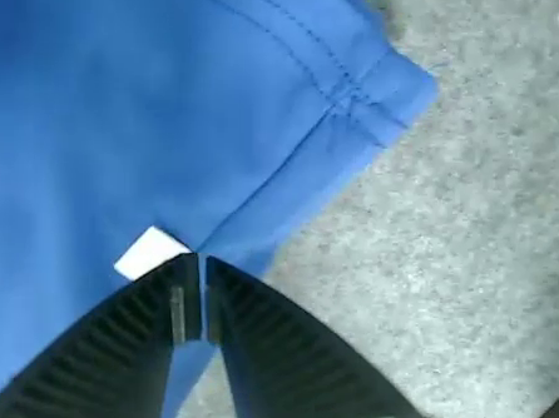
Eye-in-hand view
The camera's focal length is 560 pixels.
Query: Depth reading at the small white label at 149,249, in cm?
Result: around 16.8 cm
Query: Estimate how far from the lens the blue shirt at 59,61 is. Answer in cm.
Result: around 14.1 cm
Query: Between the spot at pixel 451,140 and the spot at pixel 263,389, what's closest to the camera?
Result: the spot at pixel 263,389
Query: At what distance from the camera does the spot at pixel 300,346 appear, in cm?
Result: around 10.1 cm
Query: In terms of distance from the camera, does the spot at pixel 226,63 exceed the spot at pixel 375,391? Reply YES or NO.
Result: YES
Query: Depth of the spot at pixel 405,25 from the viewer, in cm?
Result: around 15.6 cm
